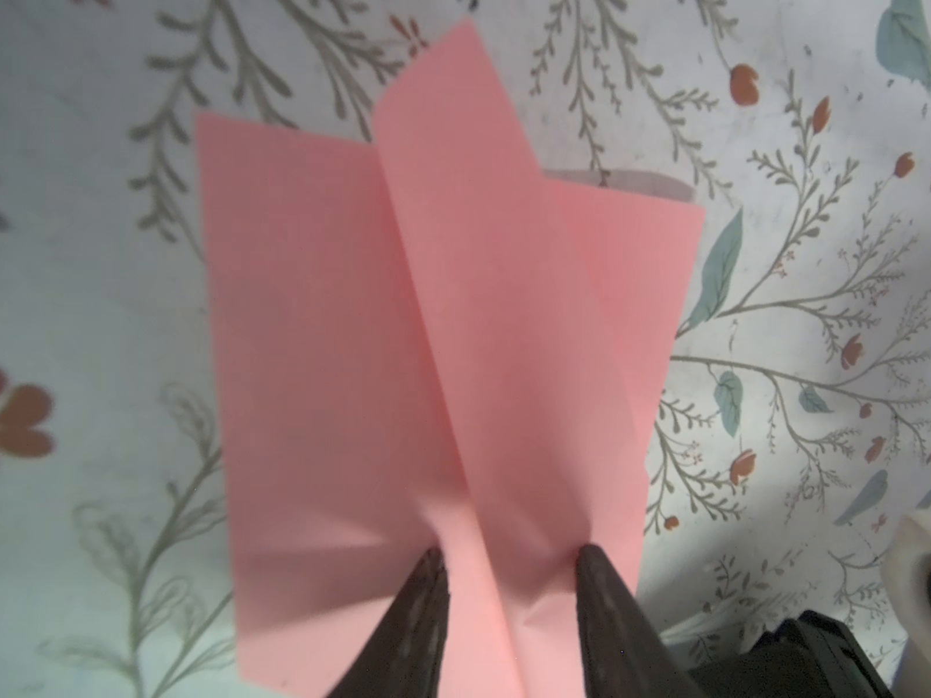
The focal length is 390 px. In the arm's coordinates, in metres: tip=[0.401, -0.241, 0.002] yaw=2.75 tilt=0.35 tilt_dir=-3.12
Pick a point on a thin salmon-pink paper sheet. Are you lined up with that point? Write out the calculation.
Thin salmon-pink paper sheet: pixel (449, 301)
Going straight down, the gripper lands at: (508, 560)
Offset right in the picture ≈ -0.011 m
Offset up in the picture ≈ 0.060 m
Picture right, in the arm's axes = (cos(yaw), sin(yaw)) = (cos(2.75), sin(2.75)) = (-0.924, 0.382)
Picture up, in the arm's axes = (-sin(yaw), cos(yaw)) = (-0.382, -0.924)
Move = offset right × picture right + offset up × picture up = -0.011 × (-0.924, 0.382) + 0.060 × (-0.382, -0.924) = (-0.013, -0.060) m
New position = tip + move = (0.401, -0.241) + (-0.013, -0.060) = (0.388, -0.301) m
Distance to move = √((-0.013)² + (-0.060)²) = 0.061 m
Lined up (within 0.02 m)? 0.061 ≥ 0.02, so no
